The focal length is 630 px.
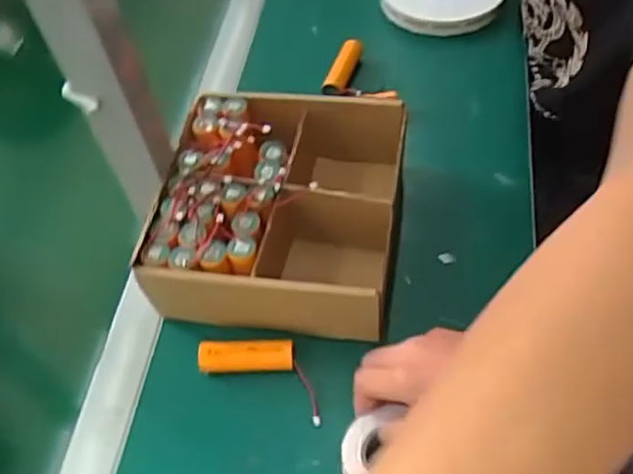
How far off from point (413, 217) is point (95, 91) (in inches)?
10.74

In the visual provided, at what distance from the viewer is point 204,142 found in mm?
527

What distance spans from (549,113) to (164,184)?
14.60 inches

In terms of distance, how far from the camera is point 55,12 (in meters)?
0.391

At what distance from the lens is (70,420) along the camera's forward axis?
99.7cm

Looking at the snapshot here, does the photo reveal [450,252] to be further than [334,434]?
Yes

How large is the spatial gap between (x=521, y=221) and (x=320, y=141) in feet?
0.633

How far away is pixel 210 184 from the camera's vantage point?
49.9cm

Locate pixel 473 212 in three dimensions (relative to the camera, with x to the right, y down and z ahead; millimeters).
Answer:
(139, -21, 566)

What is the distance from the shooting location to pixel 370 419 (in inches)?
16.73

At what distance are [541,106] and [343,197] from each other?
26.1cm

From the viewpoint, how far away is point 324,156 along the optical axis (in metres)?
0.593

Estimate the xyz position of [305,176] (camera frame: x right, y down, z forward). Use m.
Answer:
(-0.011, -0.058, 0.615)

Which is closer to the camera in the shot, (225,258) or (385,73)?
(225,258)

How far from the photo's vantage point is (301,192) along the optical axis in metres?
0.487

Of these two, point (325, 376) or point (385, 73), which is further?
point (385, 73)

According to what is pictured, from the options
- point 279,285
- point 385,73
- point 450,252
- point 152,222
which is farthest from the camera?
point 385,73

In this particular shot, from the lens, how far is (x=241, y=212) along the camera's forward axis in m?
0.480

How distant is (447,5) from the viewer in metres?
0.714

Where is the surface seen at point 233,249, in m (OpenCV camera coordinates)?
(-0.061, 0.010, 0.463)

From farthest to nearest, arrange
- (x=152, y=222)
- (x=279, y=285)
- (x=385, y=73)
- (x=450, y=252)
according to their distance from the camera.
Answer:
(x=385, y=73), (x=450, y=252), (x=152, y=222), (x=279, y=285)

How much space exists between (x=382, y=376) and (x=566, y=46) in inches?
13.69

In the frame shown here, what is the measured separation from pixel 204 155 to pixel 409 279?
0.196 m
